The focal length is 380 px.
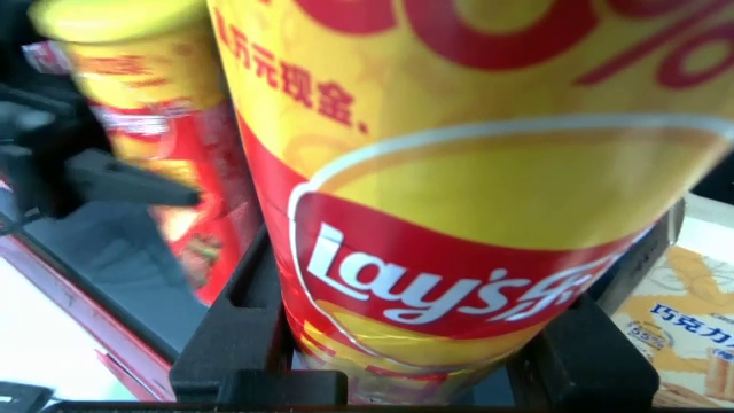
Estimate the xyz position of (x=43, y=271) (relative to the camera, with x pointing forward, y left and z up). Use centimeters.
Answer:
(37.1, 31.9, -6.5)

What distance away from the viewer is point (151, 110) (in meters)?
0.164

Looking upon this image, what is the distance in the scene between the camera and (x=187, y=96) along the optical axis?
16.6cm

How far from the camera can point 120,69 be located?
0.152m

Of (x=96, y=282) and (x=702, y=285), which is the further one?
(x=96, y=282)

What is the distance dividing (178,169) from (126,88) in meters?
0.041

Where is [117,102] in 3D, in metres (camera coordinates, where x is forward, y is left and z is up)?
(0.162, 0.107, 0.045)

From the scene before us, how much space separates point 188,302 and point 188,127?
20.8 cm

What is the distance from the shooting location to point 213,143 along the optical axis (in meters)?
0.182

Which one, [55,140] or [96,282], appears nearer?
[55,140]

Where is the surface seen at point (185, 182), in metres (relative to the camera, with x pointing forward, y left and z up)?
(0.186, 0.089, 0.011)

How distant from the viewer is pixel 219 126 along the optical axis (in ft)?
0.590

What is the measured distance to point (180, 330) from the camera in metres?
0.306

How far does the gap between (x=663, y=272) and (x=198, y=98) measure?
0.721 feet

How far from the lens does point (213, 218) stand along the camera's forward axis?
201mm

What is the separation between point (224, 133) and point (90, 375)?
1.481 metres

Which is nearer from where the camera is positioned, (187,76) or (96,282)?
(187,76)

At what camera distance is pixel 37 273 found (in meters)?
0.377

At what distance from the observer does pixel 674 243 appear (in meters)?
0.153
